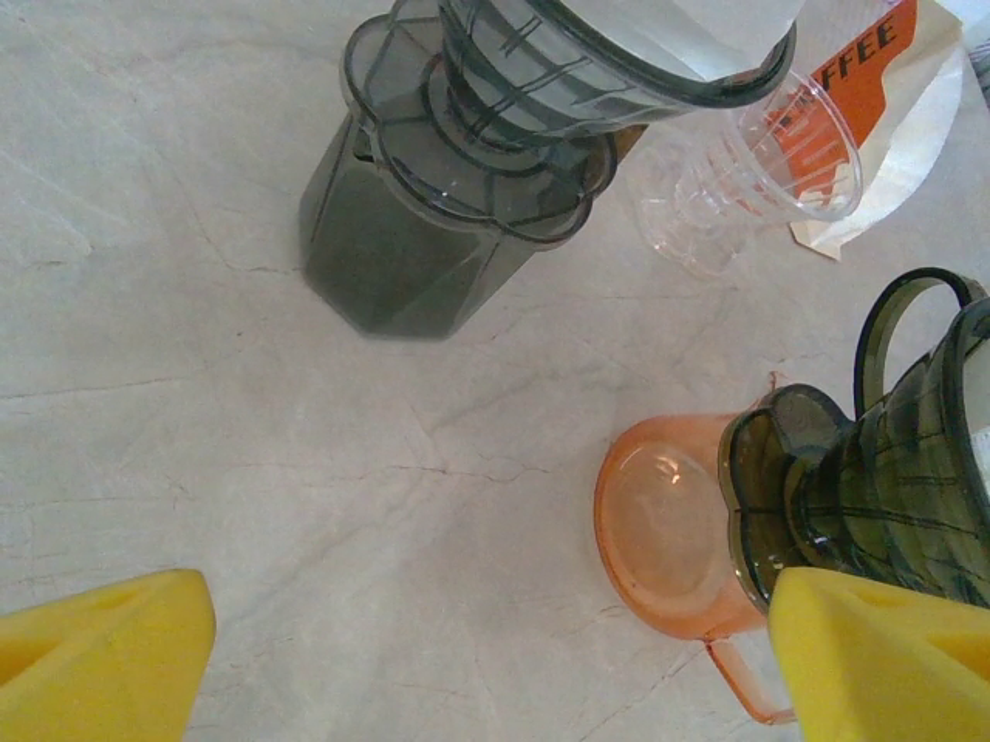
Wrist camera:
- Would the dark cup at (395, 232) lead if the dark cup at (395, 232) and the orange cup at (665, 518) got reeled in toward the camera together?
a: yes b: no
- a: yes
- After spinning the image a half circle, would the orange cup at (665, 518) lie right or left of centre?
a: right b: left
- b: left
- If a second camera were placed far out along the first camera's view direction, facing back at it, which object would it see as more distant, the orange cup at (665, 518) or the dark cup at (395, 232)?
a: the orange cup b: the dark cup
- b: the dark cup
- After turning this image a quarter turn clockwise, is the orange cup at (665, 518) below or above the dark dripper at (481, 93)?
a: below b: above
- a: below
